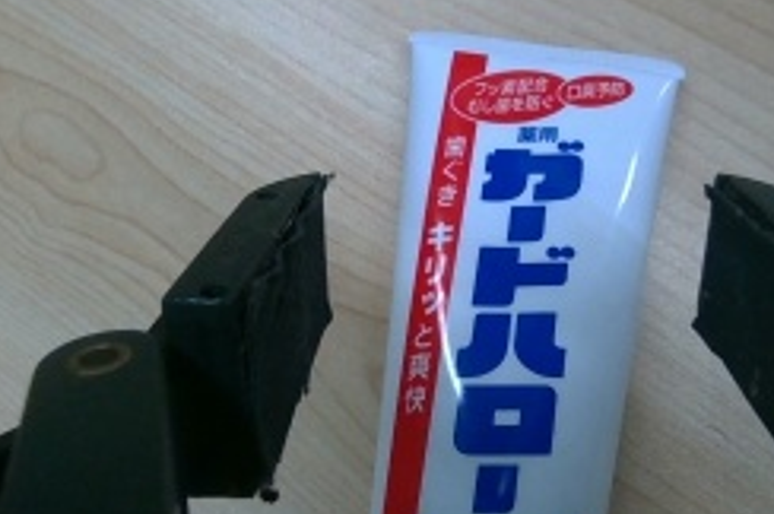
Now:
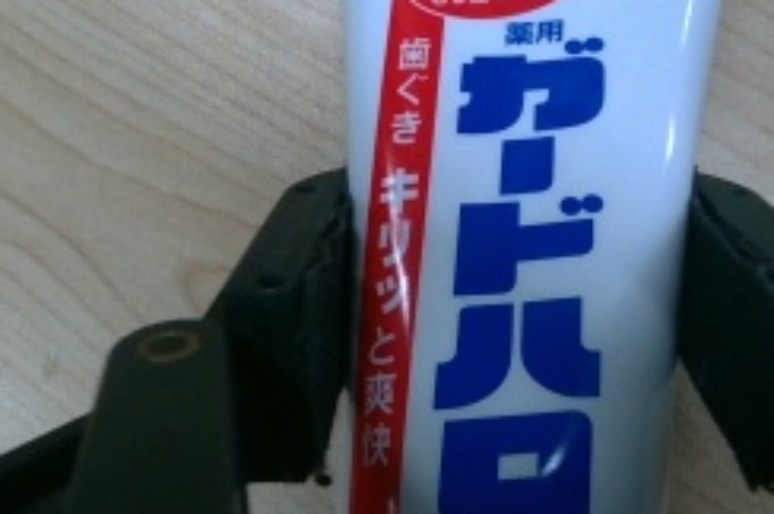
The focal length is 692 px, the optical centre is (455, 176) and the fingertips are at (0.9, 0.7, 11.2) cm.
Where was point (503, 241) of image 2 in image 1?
[507, 272]
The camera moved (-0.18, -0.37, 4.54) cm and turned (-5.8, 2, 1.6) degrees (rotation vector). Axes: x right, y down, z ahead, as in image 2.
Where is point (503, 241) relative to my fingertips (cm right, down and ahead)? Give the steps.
Match in image 1: (507, 272)
Lens distortion: small
Without the rotation = (507, 272) rotated by (5.8, -2, -1.6) degrees = (484, 200)
Parallax in y = 200 - 241 = -41 px
Pixels from centre = 200 - 176 = 24 px
Depth = (focal length × move down - pixels from centre × move ahead) / parallax = (692 × (-0.37) - 24 × 4.54) / (-41) = (-256.04 - 108.96) / (-41) = -365 / (-41) = 8.9 cm
Right of the camera = (x - centre x) × depth / focal length = (503 - 455) × 8.9 / 692 = 0.6 cm
Down from the camera = (y - centre y) × depth / focal length = (241 - 176) × 8.9 / 692 = 0.8 cm
From the fingertips = (right, down, depth) - fingertips = (0.6, 0.8, 8.9) - (0.9, 0.7, 11.2) = (-0.3, 0.1, -2.3) cm
Would the fingertips close on that exact spot? yes
